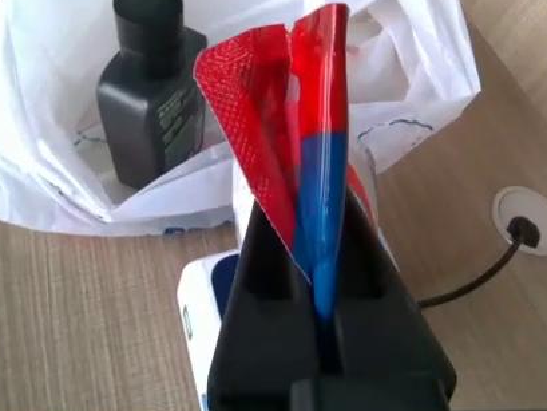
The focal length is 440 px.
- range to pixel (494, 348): 11 in
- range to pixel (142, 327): 10 in
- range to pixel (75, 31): 11 in
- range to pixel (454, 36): 11 in
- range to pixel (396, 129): 11 in
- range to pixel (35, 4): 10 in
